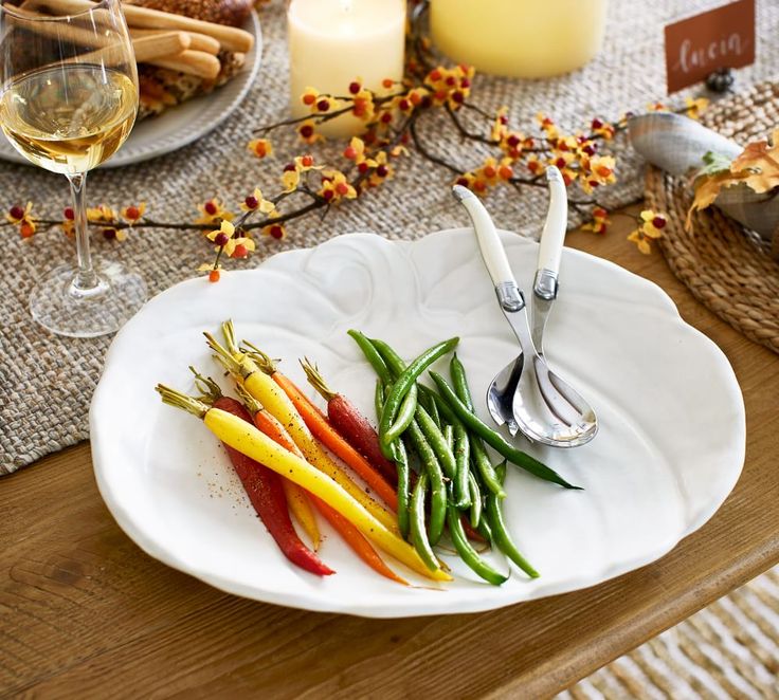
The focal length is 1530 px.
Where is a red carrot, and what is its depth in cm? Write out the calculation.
Position in the image: (269, 500)
Opposite edges: (218, 399), (318, 574)
Size in pixels = √((318 − 218)² + (574 − 399)²) = 202 px
Physical size ≈ 12.2 cm
Depth = focal length × physical size / size in pixels = 1530 × 12.2 / 202 = 92.4 cm
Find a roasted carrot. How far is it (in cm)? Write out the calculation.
Position in the image: (291, 422)
Opposite edges: (209, 333), (393, 532)
Size in pixels = √((393 − 209)² + (532 − 333)²) = 271 px
Physical size ≈ 17.1 cm
Depth = focal length × physical size / size in pixels = 1530 × 17.1 / 271 = 96.5 cm
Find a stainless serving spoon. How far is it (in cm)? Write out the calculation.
Position in the image: (530, 369)
Opposite edges: (467, 189), (554, 445)
Size in pixels = √((554 − 467)² + (445 − 189)²) = 270 px
Physical size ≈ 17.8 cm
Depth = focal length × physical size / size in pixels = 1530 × 17.8 / 270 = 100.9 cm
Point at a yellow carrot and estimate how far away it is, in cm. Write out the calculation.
Position in the image: (301, 476)
Opposite edges: (159, 385), (451, 579)
Size in pixels = √((451 − 159)² + (579 − 385)²) = 351 px
Physical size ≈ 21.1 cm
Depth = focal length × physical size / size in pixels = 1530 × 21.1 / 351 = 92.0 cm
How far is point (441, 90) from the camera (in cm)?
131.4
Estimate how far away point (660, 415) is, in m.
0.990
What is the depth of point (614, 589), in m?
0.922
